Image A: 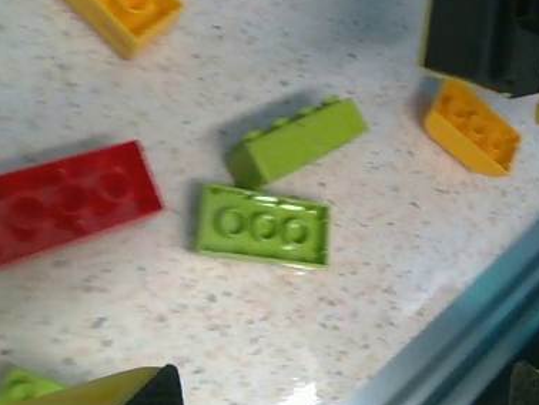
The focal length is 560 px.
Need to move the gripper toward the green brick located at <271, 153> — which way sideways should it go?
Left.
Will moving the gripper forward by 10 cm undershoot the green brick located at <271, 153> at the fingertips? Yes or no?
Yes.
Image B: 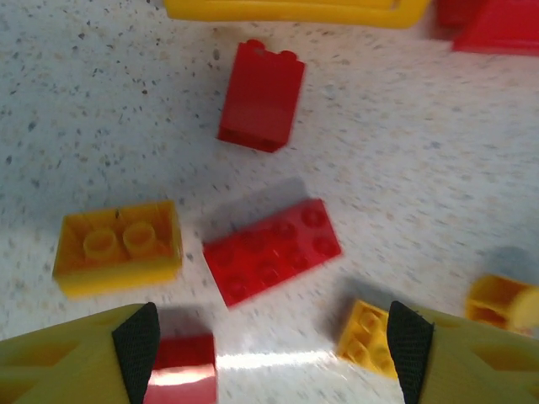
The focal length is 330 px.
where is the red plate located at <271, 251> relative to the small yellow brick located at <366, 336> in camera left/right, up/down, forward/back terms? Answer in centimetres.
Left by 5.0 cm; up by 4.7 cm; back by 1.2 cm.
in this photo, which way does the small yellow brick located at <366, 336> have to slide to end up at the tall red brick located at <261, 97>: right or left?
Left.
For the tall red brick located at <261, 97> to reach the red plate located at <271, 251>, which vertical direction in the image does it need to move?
Down.
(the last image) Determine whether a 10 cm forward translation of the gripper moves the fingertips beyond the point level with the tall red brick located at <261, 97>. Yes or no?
Yes.
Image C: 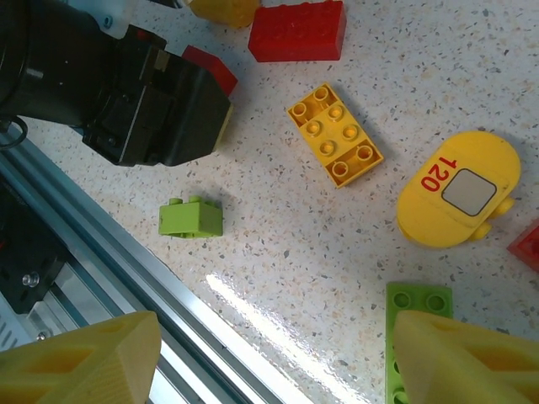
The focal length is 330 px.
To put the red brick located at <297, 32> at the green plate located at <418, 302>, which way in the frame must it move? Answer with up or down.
Down.
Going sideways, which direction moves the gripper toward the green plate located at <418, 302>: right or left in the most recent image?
Right.
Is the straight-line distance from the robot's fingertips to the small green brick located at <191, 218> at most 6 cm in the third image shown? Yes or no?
No.
